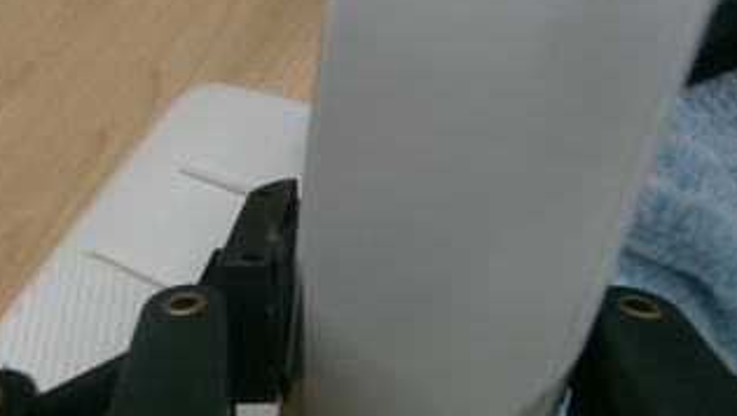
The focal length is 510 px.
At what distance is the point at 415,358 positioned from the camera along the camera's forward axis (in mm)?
72

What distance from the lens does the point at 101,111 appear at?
20.0 cm

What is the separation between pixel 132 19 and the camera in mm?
221

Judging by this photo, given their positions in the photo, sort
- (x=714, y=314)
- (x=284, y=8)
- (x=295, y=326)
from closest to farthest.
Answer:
1. (x=295, y=326)
2. (x=714, y=314)
3. (x=284, y=8)

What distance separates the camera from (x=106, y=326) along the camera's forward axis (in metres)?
0.16

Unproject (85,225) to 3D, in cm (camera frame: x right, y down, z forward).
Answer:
(-10.3, 0.6, 17.7)

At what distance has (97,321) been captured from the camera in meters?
0.16

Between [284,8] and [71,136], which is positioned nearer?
[71,136]

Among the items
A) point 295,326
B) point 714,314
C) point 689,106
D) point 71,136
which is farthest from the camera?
point 71,136

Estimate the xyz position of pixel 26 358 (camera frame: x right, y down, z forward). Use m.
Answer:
(-0.110, 0.049, 0.156)

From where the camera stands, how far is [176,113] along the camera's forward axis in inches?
7.73

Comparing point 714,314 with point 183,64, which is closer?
point 714,314

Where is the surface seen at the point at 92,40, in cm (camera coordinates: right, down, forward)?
(-12.5, -7.6, 21.7)

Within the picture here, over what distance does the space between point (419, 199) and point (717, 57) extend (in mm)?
143

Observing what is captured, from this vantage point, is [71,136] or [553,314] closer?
[553,314]

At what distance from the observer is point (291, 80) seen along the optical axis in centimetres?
20.1

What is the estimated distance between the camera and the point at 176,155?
0.19m

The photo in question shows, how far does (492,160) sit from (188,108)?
0.543ft

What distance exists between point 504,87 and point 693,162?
0.389ft

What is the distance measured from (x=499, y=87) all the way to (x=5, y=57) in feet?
0.81

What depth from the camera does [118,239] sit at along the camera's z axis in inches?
6.82

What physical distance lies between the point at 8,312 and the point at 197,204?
0.241ft
